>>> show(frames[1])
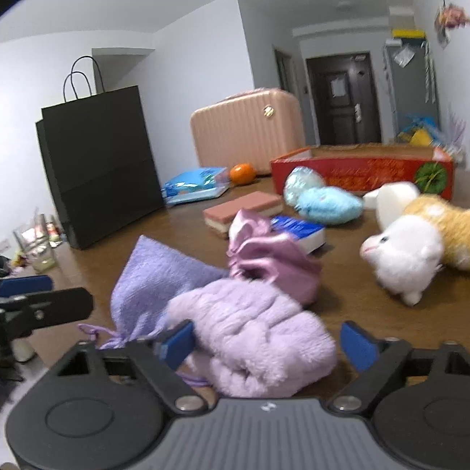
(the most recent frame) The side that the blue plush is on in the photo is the right.
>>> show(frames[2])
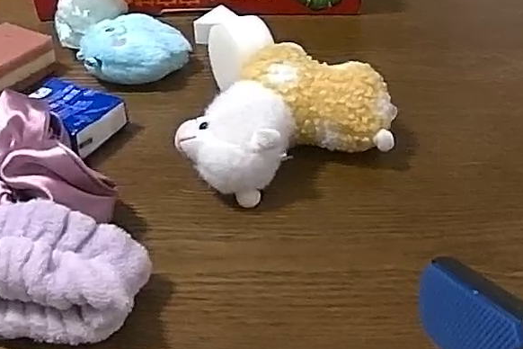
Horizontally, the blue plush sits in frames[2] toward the left.
